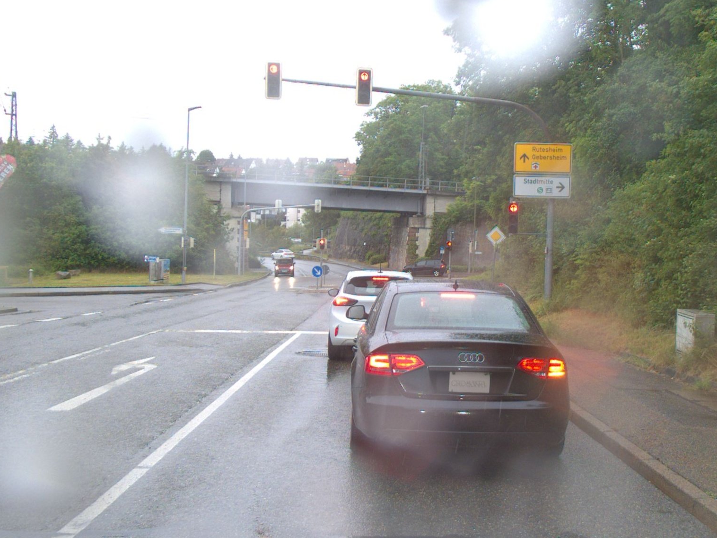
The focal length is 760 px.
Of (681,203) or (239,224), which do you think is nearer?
(681,203)

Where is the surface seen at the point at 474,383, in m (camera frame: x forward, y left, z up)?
(5.48, -0.84, -0.79)

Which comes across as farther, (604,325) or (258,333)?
(258,333)

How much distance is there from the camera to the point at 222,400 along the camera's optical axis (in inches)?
341

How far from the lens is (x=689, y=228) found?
43.2 feet

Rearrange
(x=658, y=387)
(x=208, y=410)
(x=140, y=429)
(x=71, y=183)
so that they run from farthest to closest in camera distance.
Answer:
1. (x=71, y=183)
2. (x=658, y=387)
3. (x=208, y=410)
4. (x=140, y=429)

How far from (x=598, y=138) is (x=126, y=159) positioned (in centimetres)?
5649

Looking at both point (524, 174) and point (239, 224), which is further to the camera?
point (239, 224)

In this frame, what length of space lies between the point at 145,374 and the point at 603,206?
12491 mm

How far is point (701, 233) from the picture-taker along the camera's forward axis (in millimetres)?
12553

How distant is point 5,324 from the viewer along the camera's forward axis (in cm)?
1920

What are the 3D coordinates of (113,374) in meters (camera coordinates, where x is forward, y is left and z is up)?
(10.63, 3.33, -1.37)

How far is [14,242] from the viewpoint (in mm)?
58312

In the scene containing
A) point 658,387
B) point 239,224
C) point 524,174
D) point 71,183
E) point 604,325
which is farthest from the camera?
point 239,224

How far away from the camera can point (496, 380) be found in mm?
5484

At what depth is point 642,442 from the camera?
610cm

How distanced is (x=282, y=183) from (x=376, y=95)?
57.3m

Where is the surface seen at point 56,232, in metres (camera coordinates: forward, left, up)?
(59.60, 23.04, 2.70)

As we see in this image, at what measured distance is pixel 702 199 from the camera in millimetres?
12456

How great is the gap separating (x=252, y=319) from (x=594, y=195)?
10249 mm

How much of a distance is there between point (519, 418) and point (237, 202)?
7395 centimetres

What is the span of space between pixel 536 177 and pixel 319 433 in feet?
54.9

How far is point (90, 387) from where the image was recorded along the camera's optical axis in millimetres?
9681
